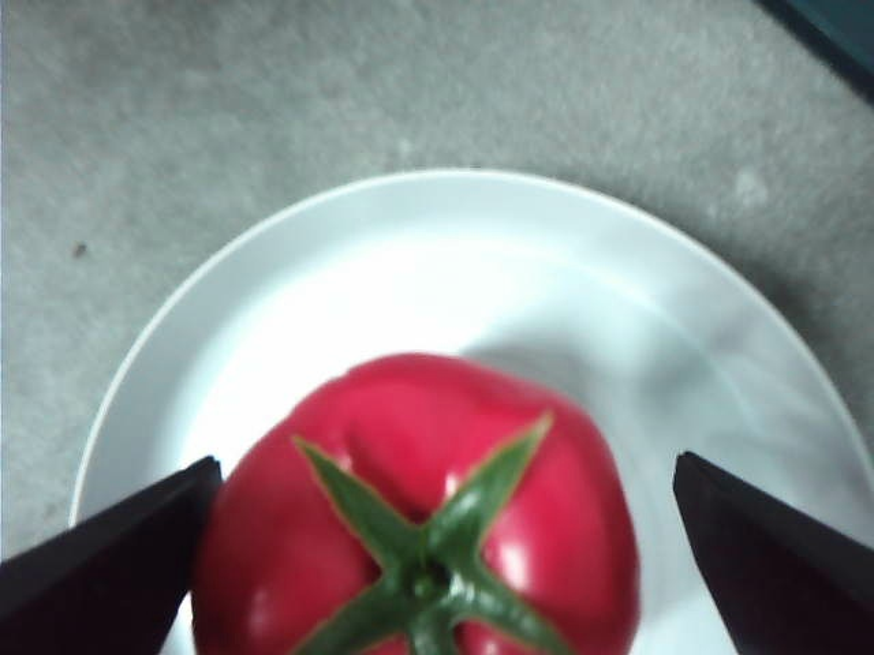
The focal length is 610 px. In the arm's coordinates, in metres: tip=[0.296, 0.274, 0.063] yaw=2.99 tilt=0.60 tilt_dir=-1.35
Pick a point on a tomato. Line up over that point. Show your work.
Tomato: at (432, 505)
Spot straight below the gripper: (452, 473)
Gap right in the image: about 0.004 m
Gap up in the image: about -0.004 m
Image right, in the arm's axes = (cos(yaw), sin(yaw)) = (cos(2.99), sin(2.99)) = (-0.989, 0.151)
Image up, in the arm's axes = (-sin(yaw), cos(yaw)) = (-0.151, -0.989)
Move = gap right * image right + gap up * image up = 0.004 * (-0.989, 0.151) + (-0.004) * (-0.151, -0.989) = (-0.003, 0.005) m
Target = tip + move = (0.296, 0.274) + (-0.003, 0.005) = (0.293, 0.279) m
Distance to move = sqrt((-0.003)^2 + 0.005^2) = 0.006 m
Lined up to begin with (within 0.02 m)? 0.006 < 0.02, so yes
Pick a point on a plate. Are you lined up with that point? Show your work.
Plate: at (548, 280)
Spot straight below the gripper: (452, 473)
Gap right in the image: about 0.017 m
Gap up in the image: about 0.045 m
Image right, in the arm's axes = (cos(yaw), sin(yaw)) = (cos(2.99), sin(2.99)) = (-0.989, 0.151)
Image up, in the arm's axes = (-sin(yaw), cos(yaw)) = (-0.151, -0.989)
Move = gap right * image right + gap up * image up = 0.017 * (-0.989, 0.151) + 0.045 * (-0.151, -0.989) = (-0.024, -0.042) m
Target = tip + move = (0.296, 0.274) + (-0.024, -0.042) = (0.272, 0.232) m
Distance to move = sqrt((-0.024)^2 + (-0.042)^2) = 0.048 m
Lined up (within 0.02 m)? 0.048 >= 0.02, so no
